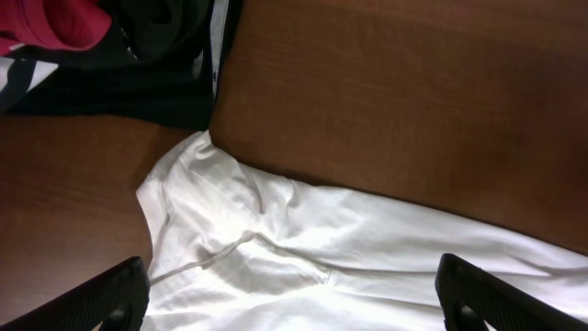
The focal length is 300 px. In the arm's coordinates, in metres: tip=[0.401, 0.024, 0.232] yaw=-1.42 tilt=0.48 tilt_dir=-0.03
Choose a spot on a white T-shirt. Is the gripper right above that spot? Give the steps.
White T-shirt: pixel (287, 254)
Going straight down, the gripper lands at: (275, 200)
Error right in the image ≈ 0.013 m
Error up in the image ≈ -0.059 m
Image right, in the arm's axes = (cos(yaw), sin(yaw)) = (cos(-1.42), sin(-1.42)) = (0.150, -0.989)
Image up, in the arm's axes = (-sin(yaw), cos(yaw)) = (0.989, 0.150)
Move = error right * image right + error up * image up = 0.013 * (0.150, -0.989) + (-0.059) * (0.989, 0.150) = (-0.056, -0.022) m
Target = tip + move = (0.401, 0.024) + (-0.056, -0.022) = (0.345, 0.002) m
Length of the move = sqrt((-0.056)^2 + (-0.022)^2) = 0.060 m
Lined up (within 0.02 m)? 0.060 >= 0.02, so no
